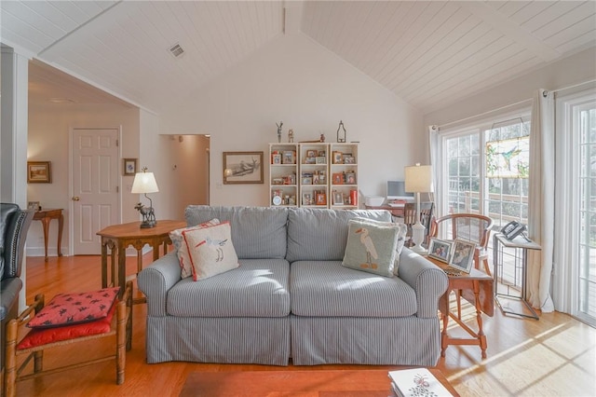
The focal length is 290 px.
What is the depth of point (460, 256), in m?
2.061
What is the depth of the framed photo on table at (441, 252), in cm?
223.4
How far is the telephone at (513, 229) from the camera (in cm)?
264.1
